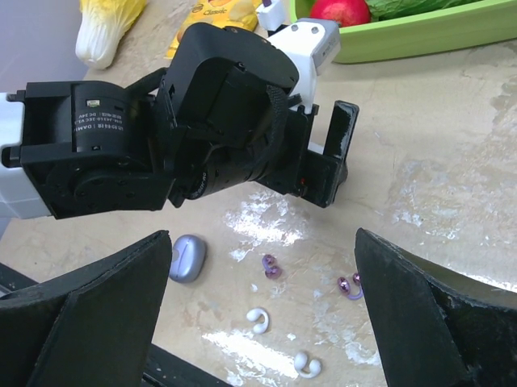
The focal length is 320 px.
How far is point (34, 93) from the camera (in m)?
0.184
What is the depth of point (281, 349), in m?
0.343
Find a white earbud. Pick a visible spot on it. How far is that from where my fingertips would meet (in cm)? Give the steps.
Where the fingertips would meet: pixel (261, 236), depth ≈ 14.9 cm
White earbud: pixel (300, 359), depth ≈ 32.4 cm
Ahead = object depth − fingertip depth = 32.4 − 14.9 = 17.5 cm
Right of the fingertips ≈ 3.8 cm
Down from the fingertips ≈ 14.7 cm
Distance = √(ahead² + right² + down²) = √(17.5² + 3.8² + 14.7²) = 23.2 cm
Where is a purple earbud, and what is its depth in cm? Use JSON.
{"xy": [343, 284], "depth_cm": 32.7}
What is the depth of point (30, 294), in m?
0.073
